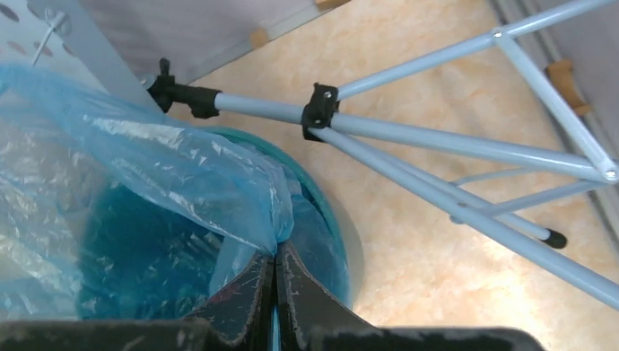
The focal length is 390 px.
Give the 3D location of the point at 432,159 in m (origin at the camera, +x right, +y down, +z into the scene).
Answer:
(0.164, -0.021, 0.531)

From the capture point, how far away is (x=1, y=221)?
23.3 centimetres

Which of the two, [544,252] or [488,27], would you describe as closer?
[544,252]

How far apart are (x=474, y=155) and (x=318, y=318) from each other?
0.317 meters

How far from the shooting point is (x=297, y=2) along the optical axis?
615 mm

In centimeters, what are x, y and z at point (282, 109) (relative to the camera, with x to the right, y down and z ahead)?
(-2.9, -6.9, 40.5)

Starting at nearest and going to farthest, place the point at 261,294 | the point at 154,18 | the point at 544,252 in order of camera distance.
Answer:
the point at 261,294 < the point at 544,252 < the point at 154,18

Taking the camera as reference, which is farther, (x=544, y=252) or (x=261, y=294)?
(x=544, y=252)

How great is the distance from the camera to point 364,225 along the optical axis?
54.2cm

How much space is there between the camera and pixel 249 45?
0.638 meters

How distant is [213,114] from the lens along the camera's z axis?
447 millimetres

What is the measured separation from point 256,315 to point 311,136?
0.309m

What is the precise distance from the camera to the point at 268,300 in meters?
0.085

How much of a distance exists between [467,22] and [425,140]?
27.6cm

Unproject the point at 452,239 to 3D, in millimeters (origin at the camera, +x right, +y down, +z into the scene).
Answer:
(184, 83, 510)

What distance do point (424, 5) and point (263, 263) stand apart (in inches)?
21.80

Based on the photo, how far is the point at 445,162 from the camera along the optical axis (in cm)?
52.6

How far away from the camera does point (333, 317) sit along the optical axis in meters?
0.076

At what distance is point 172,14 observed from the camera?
55.4cm

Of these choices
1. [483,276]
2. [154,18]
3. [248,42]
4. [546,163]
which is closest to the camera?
[546,163]

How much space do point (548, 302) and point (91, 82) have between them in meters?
0.552

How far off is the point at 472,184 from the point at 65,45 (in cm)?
47.4
